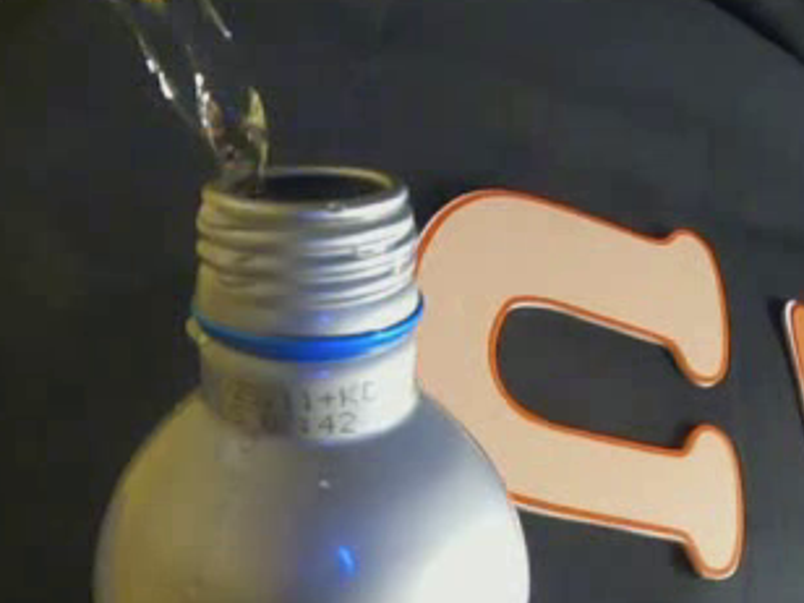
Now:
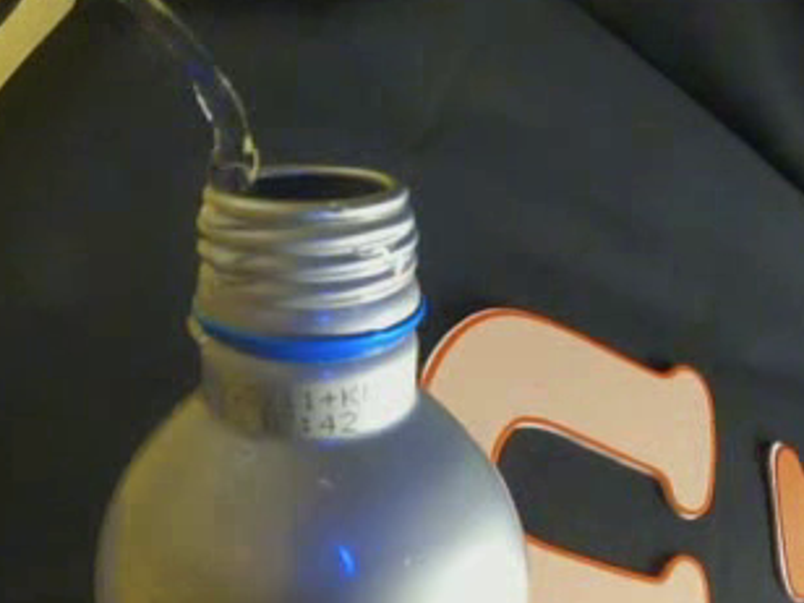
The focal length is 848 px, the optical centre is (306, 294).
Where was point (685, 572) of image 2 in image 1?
[709, 444]
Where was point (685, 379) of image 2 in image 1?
[686, 245]
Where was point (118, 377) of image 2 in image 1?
[120, 317]
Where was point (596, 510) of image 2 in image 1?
[608, 385]
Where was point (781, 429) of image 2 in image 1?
[794, 287]
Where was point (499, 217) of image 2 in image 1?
[474, 103]
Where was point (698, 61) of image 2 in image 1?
out of view
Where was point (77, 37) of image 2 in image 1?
out of view
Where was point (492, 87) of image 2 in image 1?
out of view
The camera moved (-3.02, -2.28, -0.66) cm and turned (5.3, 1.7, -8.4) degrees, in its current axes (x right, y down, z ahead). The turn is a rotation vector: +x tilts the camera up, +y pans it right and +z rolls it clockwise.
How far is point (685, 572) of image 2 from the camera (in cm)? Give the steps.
Same point in image 1: (709, 444)
Lens distortion: too large to triangulate
Estimated depth ≈ 62.7 cm
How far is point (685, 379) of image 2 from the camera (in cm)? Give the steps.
Same point in image 1: (686, 245)
Lens distortion: too large to triangulate
Estimated depth ≈ 76.0 cm
